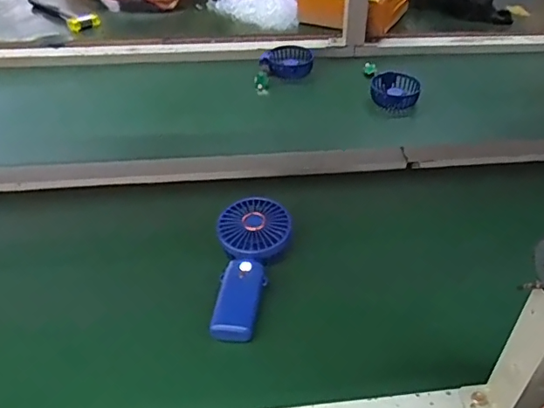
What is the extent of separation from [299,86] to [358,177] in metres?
0.294

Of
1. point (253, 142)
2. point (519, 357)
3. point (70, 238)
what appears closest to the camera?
point (519, 357)

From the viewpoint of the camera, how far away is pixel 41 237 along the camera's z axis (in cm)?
65.8

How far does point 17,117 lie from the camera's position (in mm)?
906

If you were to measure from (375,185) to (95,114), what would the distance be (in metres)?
0.498

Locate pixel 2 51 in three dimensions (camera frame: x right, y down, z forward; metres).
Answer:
(-0.502, -0.287, 1.004)

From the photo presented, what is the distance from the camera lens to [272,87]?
93.3 cm

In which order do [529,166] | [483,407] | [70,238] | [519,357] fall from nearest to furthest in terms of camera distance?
[519,357]
[483,407]
[70,238]
[529,166]

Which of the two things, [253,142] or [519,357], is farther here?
[253,142]

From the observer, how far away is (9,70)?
0.985 metres

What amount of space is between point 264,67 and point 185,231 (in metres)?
0.421

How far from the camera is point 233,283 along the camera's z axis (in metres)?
0.560

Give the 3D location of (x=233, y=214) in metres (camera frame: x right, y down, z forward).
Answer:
(-0.045, 0.012, 0.617)

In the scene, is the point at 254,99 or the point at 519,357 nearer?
the point at 519,357

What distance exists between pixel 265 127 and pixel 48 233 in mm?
360

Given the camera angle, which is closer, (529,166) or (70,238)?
(70,238)

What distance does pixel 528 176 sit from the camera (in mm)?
720

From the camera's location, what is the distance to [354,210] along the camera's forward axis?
65.8 cm

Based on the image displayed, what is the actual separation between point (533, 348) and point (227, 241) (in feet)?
1.114

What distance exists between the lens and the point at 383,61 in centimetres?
104.5

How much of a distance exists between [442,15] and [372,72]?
0.406m

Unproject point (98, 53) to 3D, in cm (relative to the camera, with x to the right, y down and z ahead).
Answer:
(-33.2, -29.1, 101.6)

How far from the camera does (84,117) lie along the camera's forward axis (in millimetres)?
891
